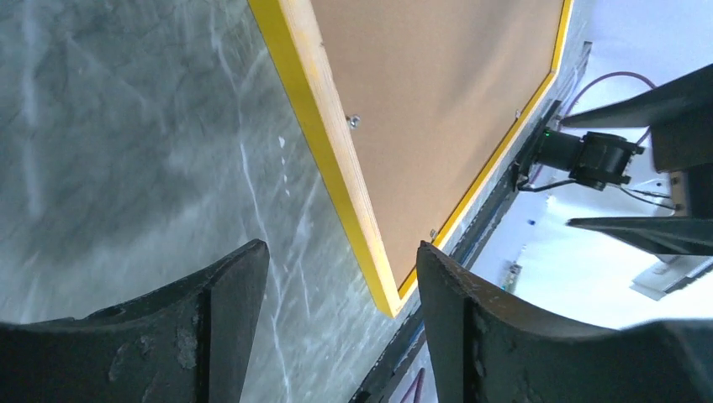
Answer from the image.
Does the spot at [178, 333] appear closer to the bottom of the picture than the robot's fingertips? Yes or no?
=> Yes.
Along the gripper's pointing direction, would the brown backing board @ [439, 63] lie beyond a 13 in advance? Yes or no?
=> No
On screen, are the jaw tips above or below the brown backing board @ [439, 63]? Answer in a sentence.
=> In the image, the jaw tips are below the brown backing board @ [439, 63].
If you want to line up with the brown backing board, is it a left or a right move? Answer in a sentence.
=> The brown backing board is positioned to the gripper's right.
